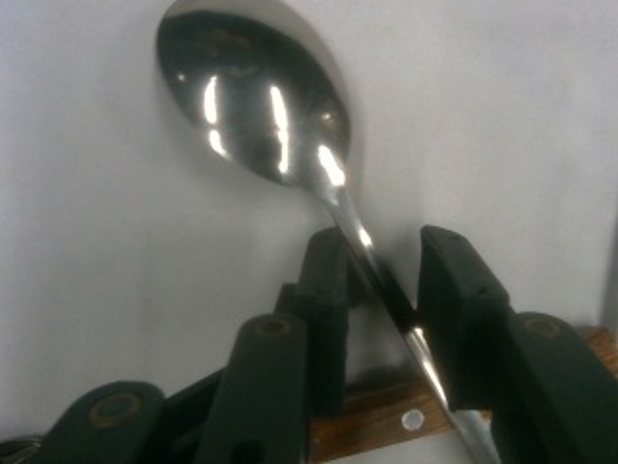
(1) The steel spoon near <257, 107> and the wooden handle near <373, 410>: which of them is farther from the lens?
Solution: The wooden handle.
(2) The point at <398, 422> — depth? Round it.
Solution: 10 cm.
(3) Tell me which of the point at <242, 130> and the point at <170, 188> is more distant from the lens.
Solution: The point at <170, 188>.
